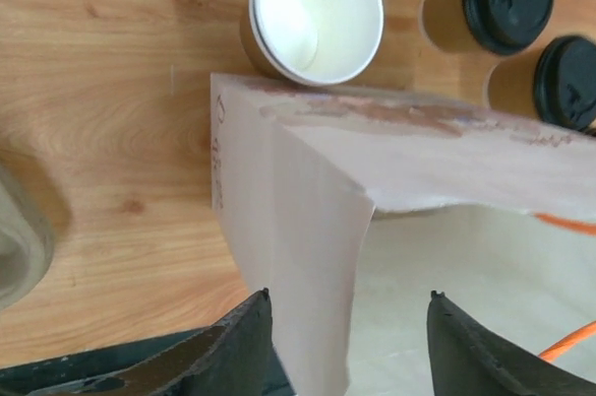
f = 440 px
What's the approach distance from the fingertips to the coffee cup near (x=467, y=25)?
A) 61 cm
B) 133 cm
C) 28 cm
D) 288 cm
C)
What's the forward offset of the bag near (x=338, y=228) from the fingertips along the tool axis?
1 cm
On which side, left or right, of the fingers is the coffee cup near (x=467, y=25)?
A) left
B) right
B)
